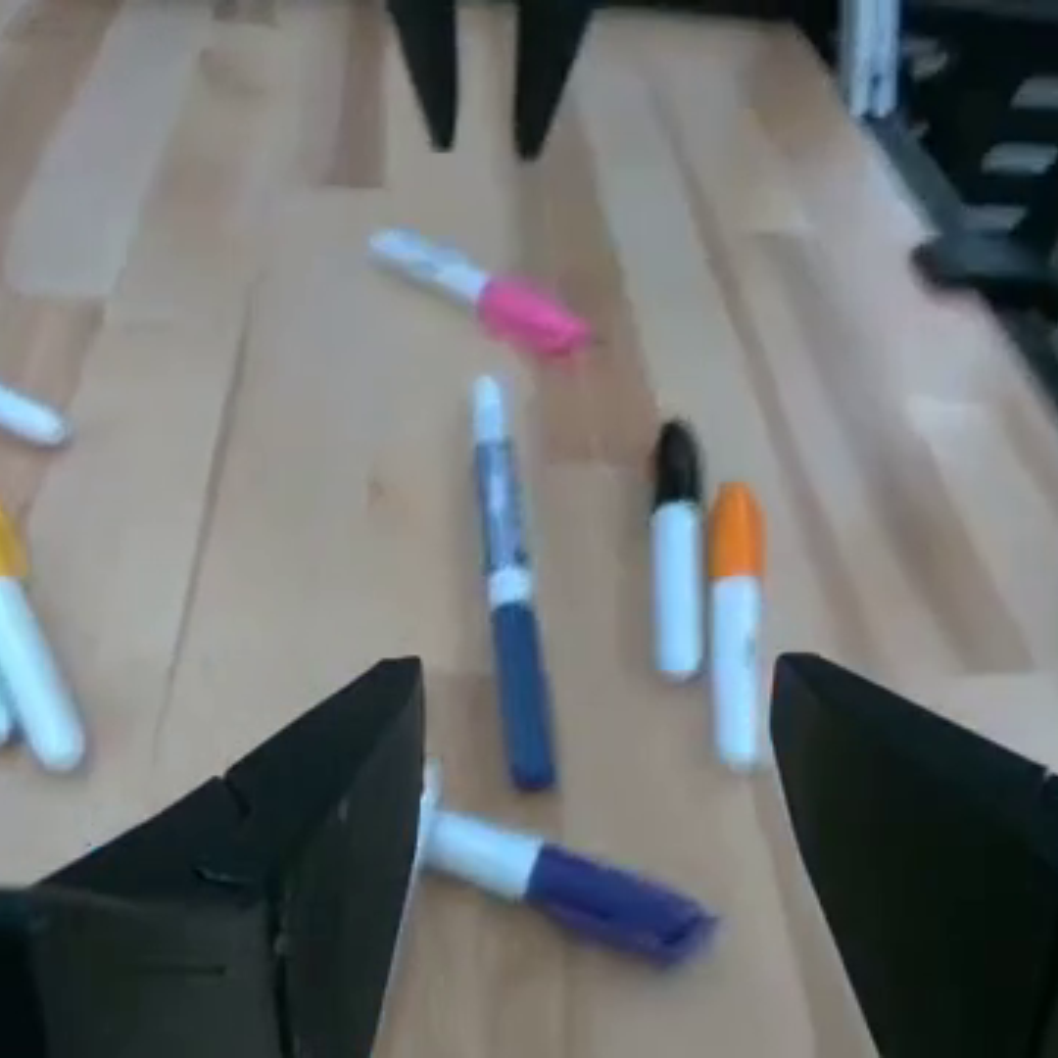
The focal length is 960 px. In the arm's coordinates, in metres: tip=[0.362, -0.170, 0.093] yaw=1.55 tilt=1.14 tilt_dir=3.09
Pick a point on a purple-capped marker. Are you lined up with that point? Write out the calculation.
Purple-capped marker: pixel (559, 877)
Spot straight below the gripper: (535, 1013)
Offset right in the image ≈ 0.004 m
Offset up in the image ≈ 0.021 m
Image right, in the arm's axes = (cos(yaw), sin(yaw)) = (cos(1.55), sin(1.55)) = (0.021, 1.000)
Image up, in the arm's axes = (-sin(yaw), cos(yaw)) = (-1.000, 0.021)
Move = offset right · image right + offset up · image up = 0.004 · (0.021, 1.000) + 0.021 · (-1.000, 0.021) = (-0.021, 0.004) m
Goal = tip + move = (0.362, -0.170) + (-0.021, 0.004) = (0.341, -0.166) m
Length of the move = √((-0.021)² + 0.004²) = 0.021 m
Lined up (within 0.02 m)? 0.021 ≥ 0.02, so no
